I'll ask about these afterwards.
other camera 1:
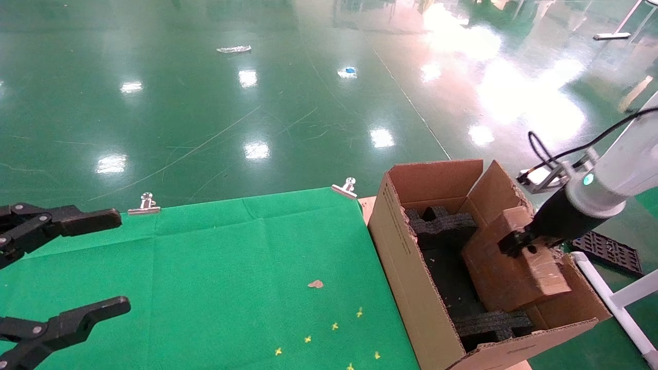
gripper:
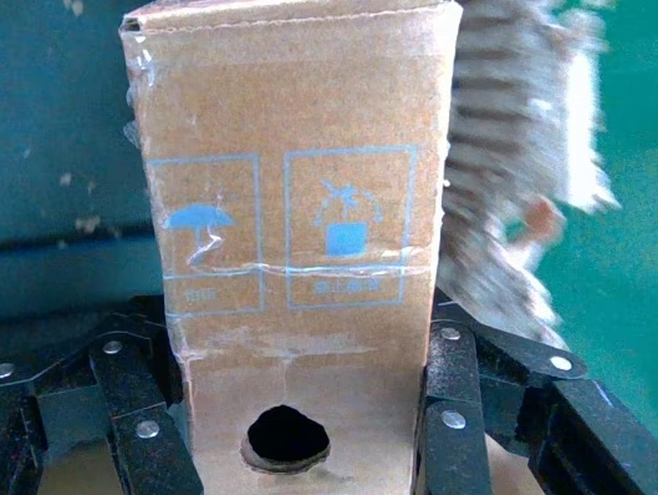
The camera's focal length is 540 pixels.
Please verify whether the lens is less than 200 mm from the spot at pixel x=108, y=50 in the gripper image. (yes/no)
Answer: No.
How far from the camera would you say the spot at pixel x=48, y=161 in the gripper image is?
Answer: Approximately 321 mm.
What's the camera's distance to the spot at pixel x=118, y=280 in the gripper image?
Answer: Approximately 340 mm.
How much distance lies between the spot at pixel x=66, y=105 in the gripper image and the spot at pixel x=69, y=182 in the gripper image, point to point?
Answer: Approximately 48 mm.
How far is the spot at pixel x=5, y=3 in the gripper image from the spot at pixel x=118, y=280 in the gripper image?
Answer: Approximately 175 mm.
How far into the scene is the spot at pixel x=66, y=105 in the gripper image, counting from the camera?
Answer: Approximately 314 mm.
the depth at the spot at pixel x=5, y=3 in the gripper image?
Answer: Approximately 287 mm.
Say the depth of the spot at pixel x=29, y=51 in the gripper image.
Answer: Approximately 298 mm.
